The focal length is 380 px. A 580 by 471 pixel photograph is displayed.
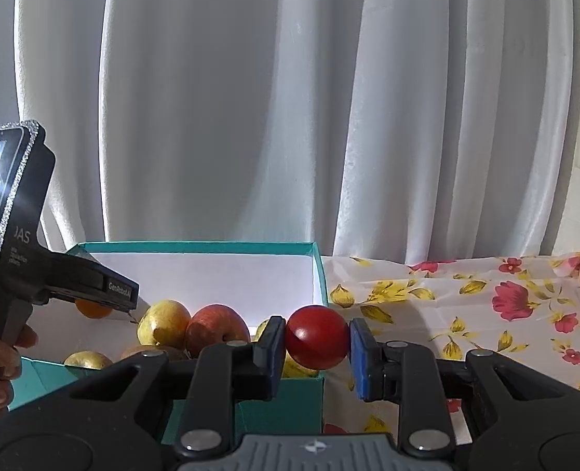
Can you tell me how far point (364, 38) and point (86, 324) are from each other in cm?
51.5

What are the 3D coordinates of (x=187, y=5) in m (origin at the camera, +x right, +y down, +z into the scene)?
(-0.135, -0.292, 0.420)

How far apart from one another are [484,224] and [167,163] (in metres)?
0.519

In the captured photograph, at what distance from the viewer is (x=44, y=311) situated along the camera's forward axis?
346mm

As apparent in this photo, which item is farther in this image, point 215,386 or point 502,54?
point 502,54

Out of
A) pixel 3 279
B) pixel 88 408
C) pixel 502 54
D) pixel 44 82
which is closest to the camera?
pixel 88 408

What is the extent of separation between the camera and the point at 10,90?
1.476ft

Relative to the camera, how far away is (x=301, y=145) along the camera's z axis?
52.0 centimetres

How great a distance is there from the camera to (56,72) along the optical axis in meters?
0.416

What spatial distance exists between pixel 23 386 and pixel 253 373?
0.263m

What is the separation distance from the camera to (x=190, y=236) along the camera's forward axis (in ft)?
1.840

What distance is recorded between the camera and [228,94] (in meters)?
0.487

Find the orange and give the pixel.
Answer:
[94, 309]

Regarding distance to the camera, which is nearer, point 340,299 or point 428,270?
point 340,299

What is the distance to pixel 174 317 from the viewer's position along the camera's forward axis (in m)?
0.379

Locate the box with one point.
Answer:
[295,399]

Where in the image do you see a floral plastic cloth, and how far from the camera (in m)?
(543, 331), 0.401 m

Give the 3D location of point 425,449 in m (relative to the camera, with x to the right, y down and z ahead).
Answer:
(0.021, 0.034, 0.052)

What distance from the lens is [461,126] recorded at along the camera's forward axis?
20.07 inches

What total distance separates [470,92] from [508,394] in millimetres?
532

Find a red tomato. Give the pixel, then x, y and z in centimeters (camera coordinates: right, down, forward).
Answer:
(316,337), at (0.9, 3.5, 13.1)
